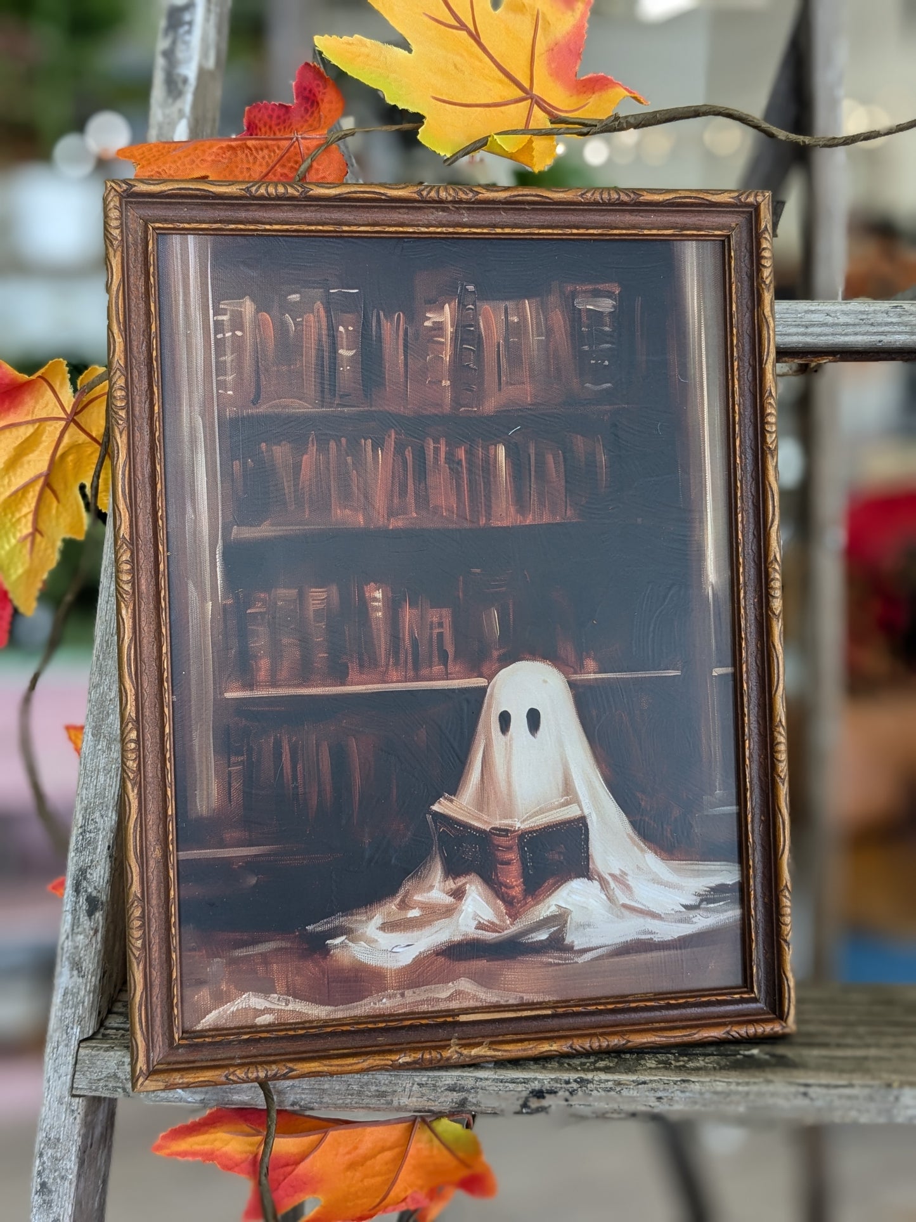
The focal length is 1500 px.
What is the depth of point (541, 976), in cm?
49.8
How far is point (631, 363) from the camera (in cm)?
50.3
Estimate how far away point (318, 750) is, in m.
0.49
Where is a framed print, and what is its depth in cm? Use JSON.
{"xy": [442, 621], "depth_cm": 49.8}
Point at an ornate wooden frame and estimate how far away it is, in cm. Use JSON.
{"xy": [148, 626], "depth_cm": 47.5}
